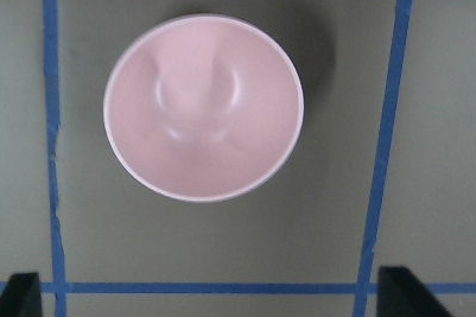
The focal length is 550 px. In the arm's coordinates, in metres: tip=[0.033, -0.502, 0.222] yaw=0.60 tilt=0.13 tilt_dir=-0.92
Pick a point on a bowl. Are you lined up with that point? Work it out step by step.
Bowl: pixel (203, 94)
Spot straight below the gripper: (181, 91)
Offset right in the picture ≈ 0.016 m
Offset up in the picture ≈ -0.002 m
Picture right, in the arm's axes = (cos(yaw), sin(yaw)) = (cos(0.60), sin(0.60)) = (0.825, 0.565)
Picture up, in the arm's axes = (-sin(yaw), cos(yaw)) = (-0.565, 0.825)
Move = offset right × picture right + offset up × picture up = 0.016 × (0.825, 0.565) + (-0.002) × (-0.565, 0.825) = (0.014, 0.007) m
Goal = tip + move = (0.033, -0.502) + (0.014, 0.007) = (0.047, -0.495) m
Distance to move = √(0.014² + 0.007²) = 0.016 m
Lined up (within 0.02 m)? 0.016 < 0.02, so yes
